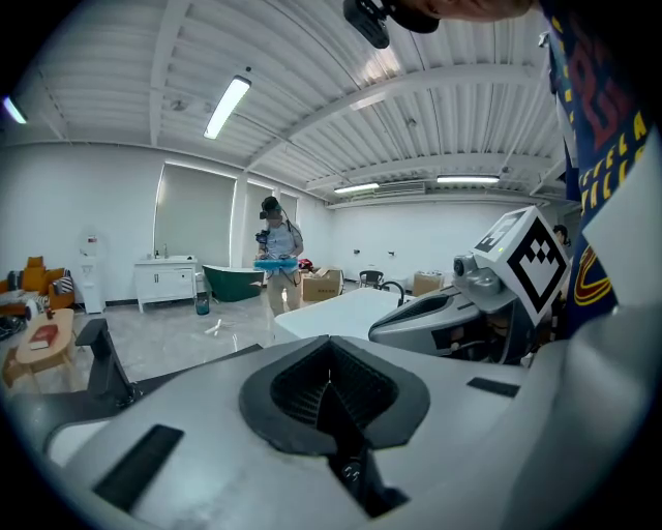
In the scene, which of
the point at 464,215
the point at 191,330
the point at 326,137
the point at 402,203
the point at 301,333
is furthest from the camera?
the point at 402,203

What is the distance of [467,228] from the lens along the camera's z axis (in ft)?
10.46

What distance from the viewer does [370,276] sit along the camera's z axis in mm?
3480

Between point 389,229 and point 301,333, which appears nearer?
point 301,333

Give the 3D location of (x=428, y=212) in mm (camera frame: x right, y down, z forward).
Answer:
(2798, -1369, 3785)

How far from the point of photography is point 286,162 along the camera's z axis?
10.215ft

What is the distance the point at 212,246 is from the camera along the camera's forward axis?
2.88m

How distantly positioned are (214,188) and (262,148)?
132.5 centimetres

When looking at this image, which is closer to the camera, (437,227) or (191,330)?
(191,330)

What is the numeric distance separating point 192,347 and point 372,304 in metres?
1.99

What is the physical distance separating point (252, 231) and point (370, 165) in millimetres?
3181

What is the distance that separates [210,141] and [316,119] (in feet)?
6.69

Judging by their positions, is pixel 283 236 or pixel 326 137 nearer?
pixel 283 236

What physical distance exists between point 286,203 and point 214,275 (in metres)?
2.82

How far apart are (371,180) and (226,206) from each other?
3.65 metres

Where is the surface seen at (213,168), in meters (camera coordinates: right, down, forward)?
(-2.417, -1.983, 2.557)

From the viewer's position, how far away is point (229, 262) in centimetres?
322.3

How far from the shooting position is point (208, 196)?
8.657ft

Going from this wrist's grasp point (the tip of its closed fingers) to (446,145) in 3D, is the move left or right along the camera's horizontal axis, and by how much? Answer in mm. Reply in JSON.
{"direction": "right", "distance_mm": 2047}

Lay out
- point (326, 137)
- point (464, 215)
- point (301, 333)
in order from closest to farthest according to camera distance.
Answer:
point (301, 333)
point (326, 137)
point (464, 215)

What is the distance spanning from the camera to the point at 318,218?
5.19 meters

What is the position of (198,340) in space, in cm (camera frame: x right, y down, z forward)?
(-150.1, 90.6, 137.7)

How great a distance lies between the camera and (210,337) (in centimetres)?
148.0

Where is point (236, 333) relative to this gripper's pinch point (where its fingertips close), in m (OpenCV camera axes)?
(-1.160, 0.854, 1.583)

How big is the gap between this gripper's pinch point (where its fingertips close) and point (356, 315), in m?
1.22

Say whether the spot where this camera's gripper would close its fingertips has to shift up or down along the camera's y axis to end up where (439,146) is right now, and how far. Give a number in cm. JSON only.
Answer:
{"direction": "up", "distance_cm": 208.5}

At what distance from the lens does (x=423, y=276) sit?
3.33 meters
